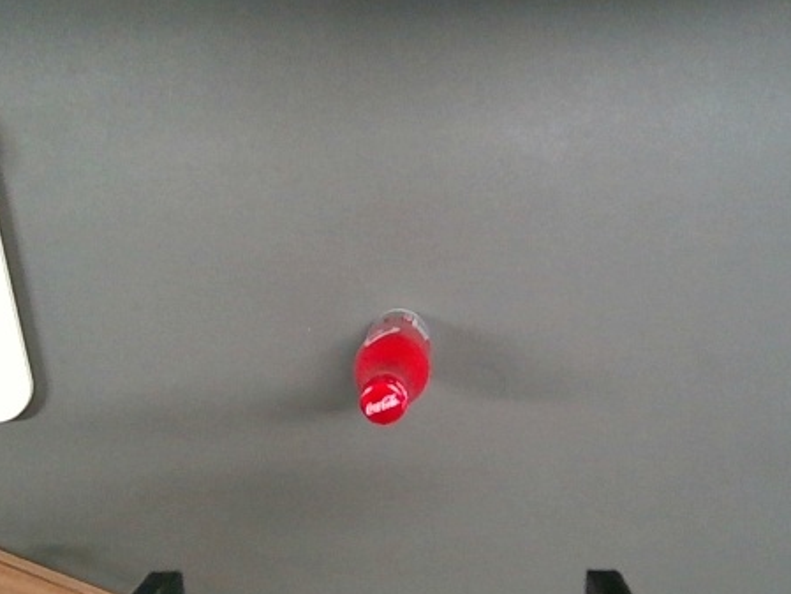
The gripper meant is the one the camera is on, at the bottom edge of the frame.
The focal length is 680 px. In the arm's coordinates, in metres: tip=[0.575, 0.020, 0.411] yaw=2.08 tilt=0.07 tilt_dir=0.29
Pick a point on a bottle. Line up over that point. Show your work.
Bottle: pixel (395, 356)
Going straight down, the gripper lands at: (417, 320)
Error right in the image ≈ -0.012 m
Error up in the image ≈ -0.009 m
Image right, in the arm's axes = (cos(yaw), sin(yaw)) = (cos(2.08), sin(2.08)) = (-0.487, 0.873)
Image up, in the arm's axes = (-sin(yaw), cos(yaw)) = (-0.873, -0.487)
Move = error right × image right + error up × image up = -0.012 × (-0.487, 0.873) + (-0.009) × (-0.873, -0.487) = (0.014, -0.006) m
Target = tip + move = (0.575, 0.020) + (0.014, -0.006) = (0.589, 0.014) m
Length of the move = √(0.014² + (-0.006)²) = 0.015 m
Already lined up (within 0.02 m)? 0.015 < 0.02, so yes
